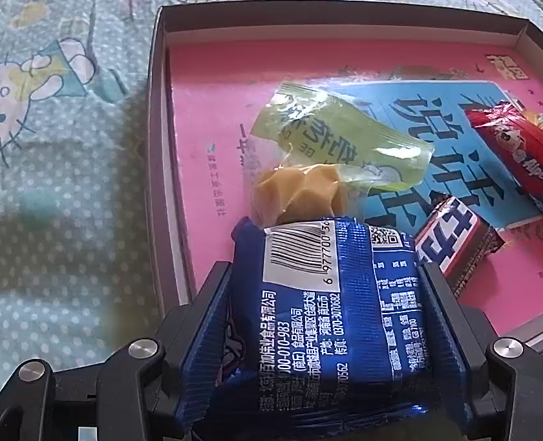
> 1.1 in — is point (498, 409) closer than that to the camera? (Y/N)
N
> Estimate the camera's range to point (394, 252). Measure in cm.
11.5 cm
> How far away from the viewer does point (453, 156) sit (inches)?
7.8 in
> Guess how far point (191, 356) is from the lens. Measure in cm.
8.2 cm
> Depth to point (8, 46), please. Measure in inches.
8.3 in
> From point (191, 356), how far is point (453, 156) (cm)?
17.5 cm
